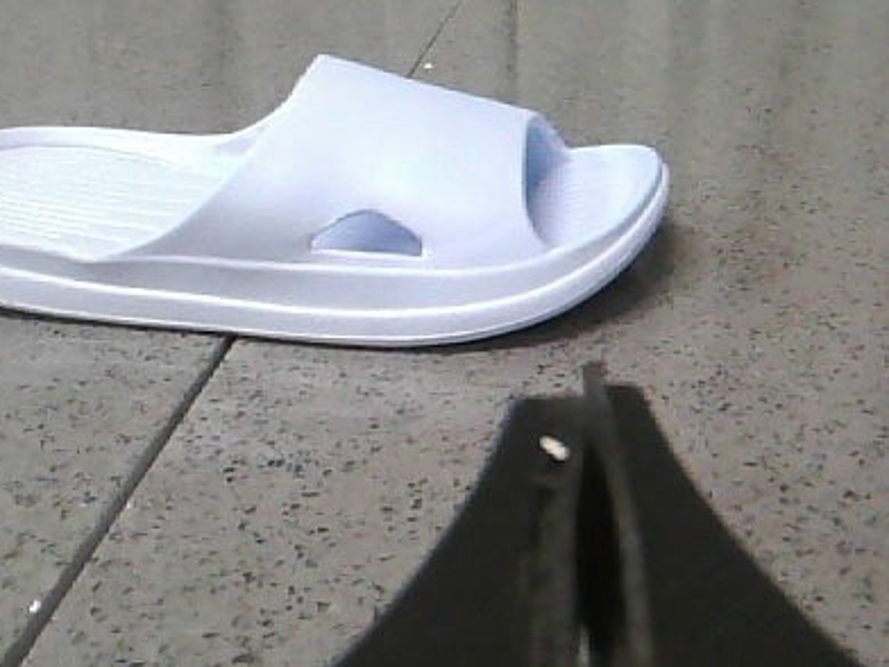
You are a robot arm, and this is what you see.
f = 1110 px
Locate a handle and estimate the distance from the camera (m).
The camera can't see the handle from here.
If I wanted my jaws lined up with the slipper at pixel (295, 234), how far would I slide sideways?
left: 0.077m
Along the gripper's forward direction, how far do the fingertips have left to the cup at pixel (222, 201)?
No cup in view, so I can't say.
